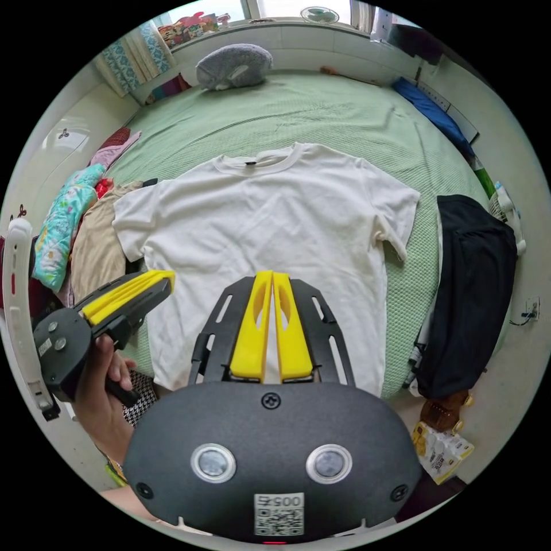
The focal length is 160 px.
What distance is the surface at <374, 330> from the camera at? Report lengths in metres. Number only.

0.215

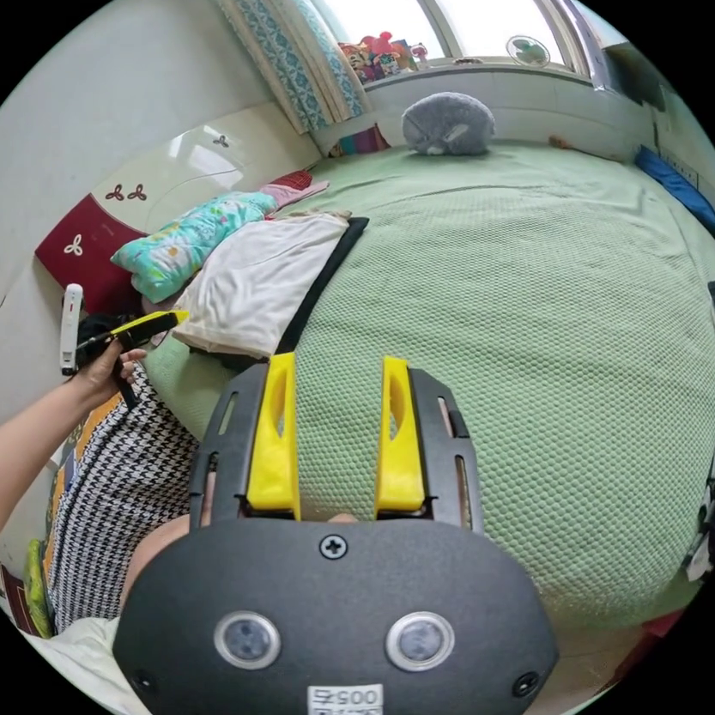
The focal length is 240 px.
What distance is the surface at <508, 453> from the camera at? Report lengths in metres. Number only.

0.169

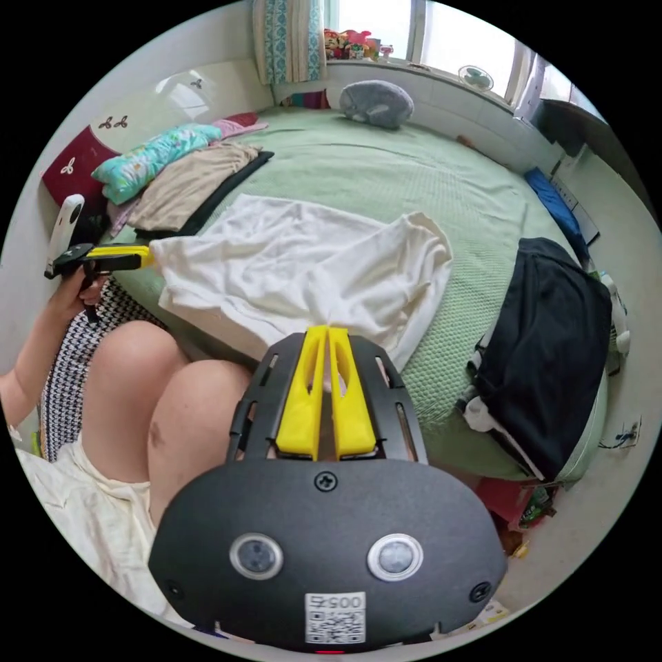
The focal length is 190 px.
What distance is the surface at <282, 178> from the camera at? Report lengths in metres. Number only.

0.367

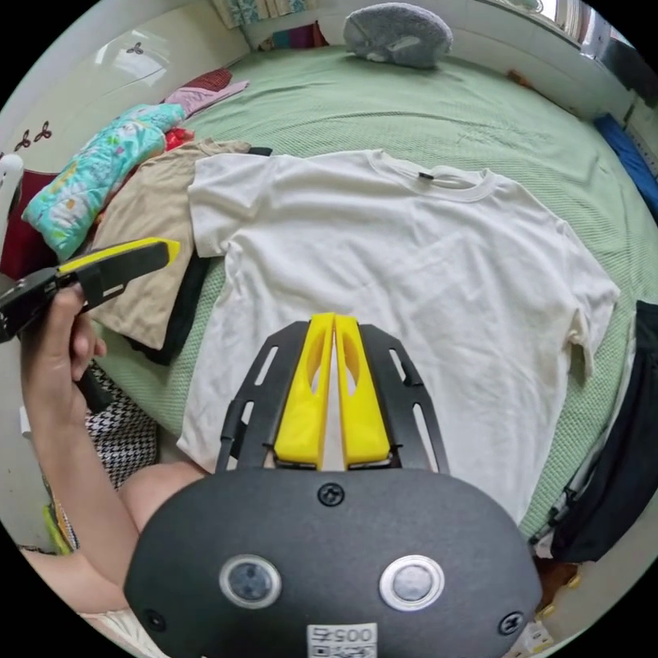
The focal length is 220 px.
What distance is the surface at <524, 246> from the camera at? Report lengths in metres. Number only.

0.197

